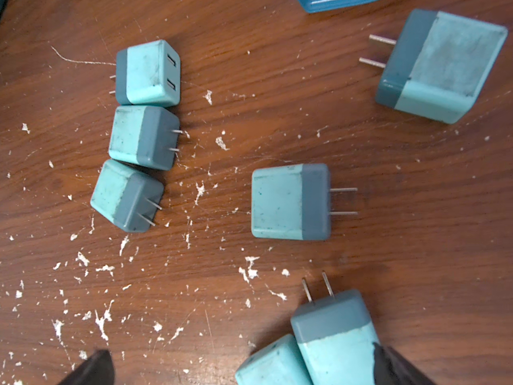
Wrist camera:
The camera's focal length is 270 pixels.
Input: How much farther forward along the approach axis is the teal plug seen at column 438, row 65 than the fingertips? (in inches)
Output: Around 3.6 in
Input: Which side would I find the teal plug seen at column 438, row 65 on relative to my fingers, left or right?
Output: Right
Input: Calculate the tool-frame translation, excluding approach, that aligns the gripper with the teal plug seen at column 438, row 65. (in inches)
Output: 4.0 in right / 3.5 in up
